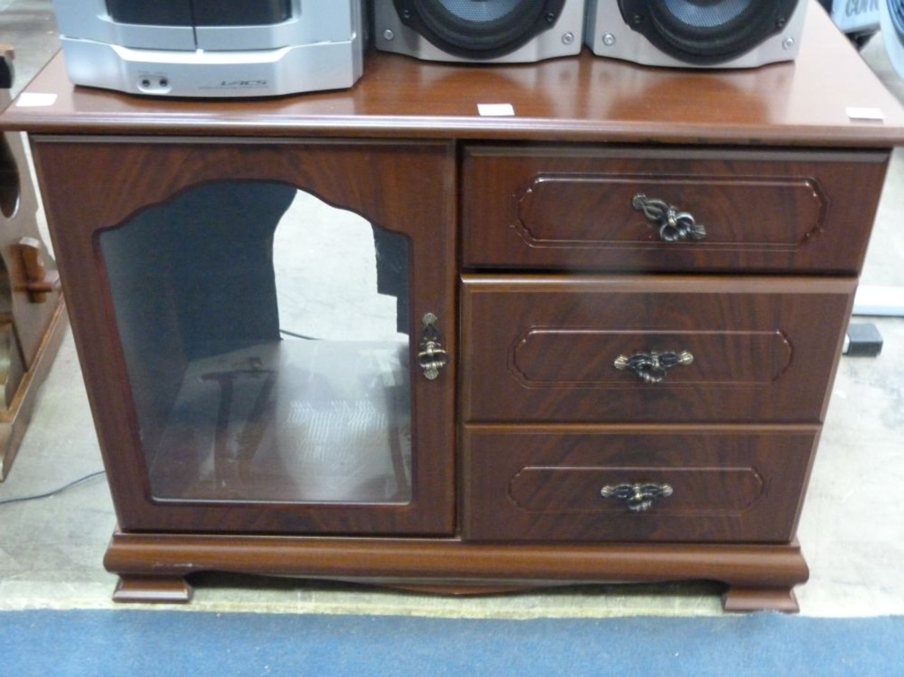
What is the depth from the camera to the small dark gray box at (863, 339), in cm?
146.8
